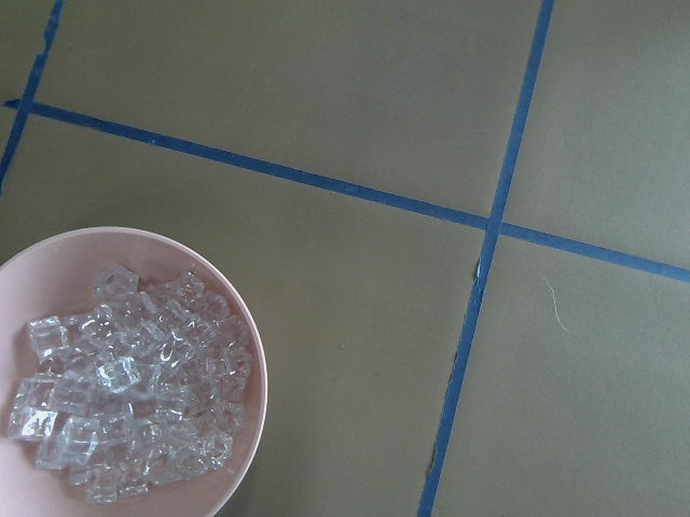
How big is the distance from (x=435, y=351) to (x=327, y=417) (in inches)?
3.98

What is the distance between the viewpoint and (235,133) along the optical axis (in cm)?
41.7

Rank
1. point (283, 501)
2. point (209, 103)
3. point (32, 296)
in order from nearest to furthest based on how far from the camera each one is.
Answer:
1. point (32, 296)
2. point (283, 501)
3. point (209, 103)

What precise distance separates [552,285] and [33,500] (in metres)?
0.410

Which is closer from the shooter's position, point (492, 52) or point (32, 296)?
point (32, 296)

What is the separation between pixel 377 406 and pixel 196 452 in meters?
0.140

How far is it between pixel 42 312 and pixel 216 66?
23.8 cm

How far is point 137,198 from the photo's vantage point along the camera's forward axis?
412 millimetres

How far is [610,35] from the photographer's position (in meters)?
0.424

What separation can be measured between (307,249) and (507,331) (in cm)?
17.5

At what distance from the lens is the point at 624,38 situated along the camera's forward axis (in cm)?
42.4

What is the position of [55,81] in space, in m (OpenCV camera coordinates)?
(-0.246, -0.149, 0.421)

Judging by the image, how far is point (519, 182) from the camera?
1.356ft

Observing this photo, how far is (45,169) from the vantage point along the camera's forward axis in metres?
0.414

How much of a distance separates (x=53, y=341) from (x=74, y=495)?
0.109m

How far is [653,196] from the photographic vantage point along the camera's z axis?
0.413m

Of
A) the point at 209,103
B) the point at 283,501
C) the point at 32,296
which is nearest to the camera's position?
the point at 32,296

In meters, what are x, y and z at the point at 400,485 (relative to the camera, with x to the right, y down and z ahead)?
(0.043, 0.180, 0.393)

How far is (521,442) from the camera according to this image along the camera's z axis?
0.396 meters

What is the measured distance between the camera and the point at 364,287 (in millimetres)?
406

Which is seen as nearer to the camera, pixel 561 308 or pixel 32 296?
pixel 32 296

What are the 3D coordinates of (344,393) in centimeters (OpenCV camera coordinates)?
(-0.2, 11.0, 39.9)

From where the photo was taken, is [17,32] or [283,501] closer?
[283,501]
